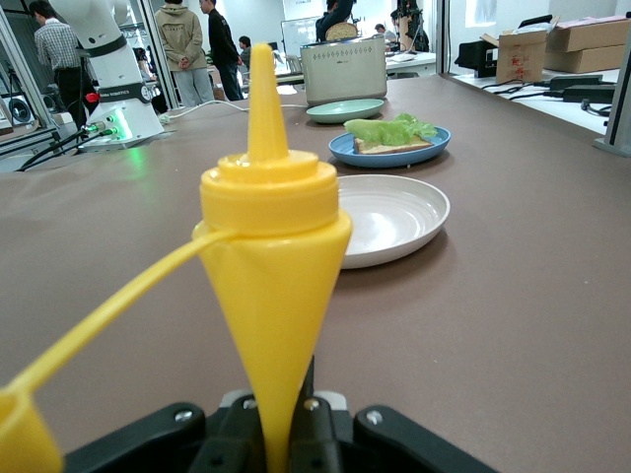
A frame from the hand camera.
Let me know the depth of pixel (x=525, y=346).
23.3 centimetres.
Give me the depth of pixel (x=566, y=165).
49.5 centimetres.
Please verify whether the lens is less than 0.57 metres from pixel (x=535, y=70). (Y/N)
N
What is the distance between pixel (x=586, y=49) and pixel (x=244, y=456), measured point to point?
They're about 154.1 centimetres apart.
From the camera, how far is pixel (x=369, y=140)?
It's about 60.9 centimetres away.
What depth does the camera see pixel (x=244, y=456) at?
8.8 centimetres, roughly.
